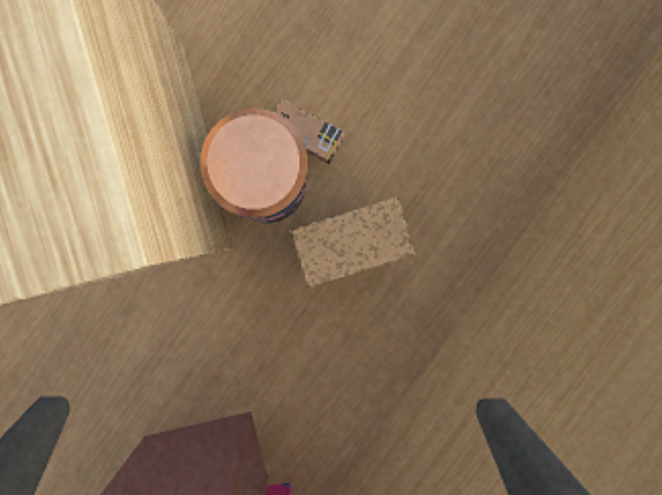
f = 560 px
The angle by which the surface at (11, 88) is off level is 0°.
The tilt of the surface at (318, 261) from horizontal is 0°.
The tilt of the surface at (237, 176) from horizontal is 0°.
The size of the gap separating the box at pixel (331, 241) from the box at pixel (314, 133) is 4 cm.
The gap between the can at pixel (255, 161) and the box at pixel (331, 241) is 1 cm.
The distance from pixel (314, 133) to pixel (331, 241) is 11 cm.
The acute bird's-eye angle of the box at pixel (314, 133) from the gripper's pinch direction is 27°.
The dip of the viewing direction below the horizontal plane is 86°.
